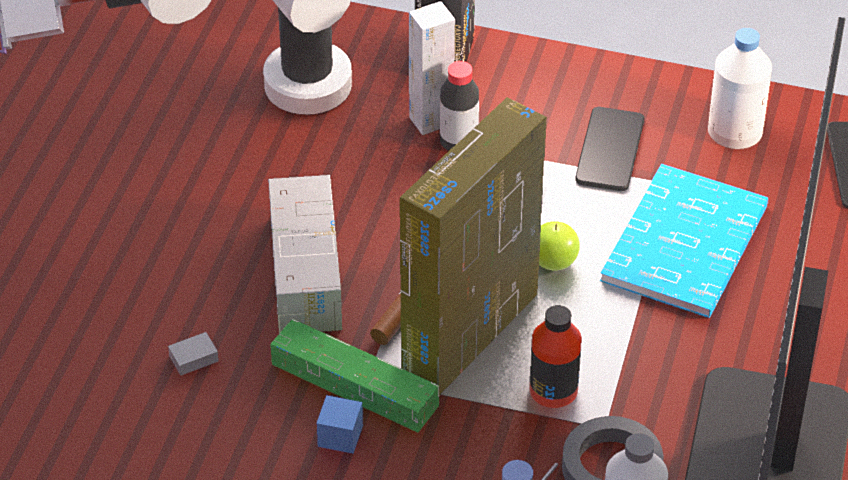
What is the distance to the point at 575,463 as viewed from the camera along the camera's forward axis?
262.6 centimetres

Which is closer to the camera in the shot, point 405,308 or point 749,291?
point 405,308

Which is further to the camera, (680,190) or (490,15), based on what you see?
(490,15)

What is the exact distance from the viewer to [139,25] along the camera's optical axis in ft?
10.407

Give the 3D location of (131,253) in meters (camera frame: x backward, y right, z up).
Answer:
(-2.881, -0.356, -0.016)

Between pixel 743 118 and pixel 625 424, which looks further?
pixel 743 118

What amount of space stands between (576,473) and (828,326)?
1.287 ft

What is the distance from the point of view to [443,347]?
267.0 centimetres

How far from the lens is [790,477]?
263.0 cm

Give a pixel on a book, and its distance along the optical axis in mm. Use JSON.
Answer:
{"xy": [684, 240], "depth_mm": 2874}

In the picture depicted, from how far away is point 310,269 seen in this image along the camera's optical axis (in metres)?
2.766

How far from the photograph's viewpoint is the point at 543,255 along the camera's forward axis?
2827mm

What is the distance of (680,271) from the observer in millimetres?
2839

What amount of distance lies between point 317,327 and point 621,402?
0.368 m

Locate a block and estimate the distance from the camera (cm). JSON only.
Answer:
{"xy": [193, 353], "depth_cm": 274.6}

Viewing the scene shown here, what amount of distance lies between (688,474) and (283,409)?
46.6cm

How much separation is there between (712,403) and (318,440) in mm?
452

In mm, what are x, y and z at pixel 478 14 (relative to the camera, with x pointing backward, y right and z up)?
(-4269, 98, 407)

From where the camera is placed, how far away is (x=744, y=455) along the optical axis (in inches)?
104.41
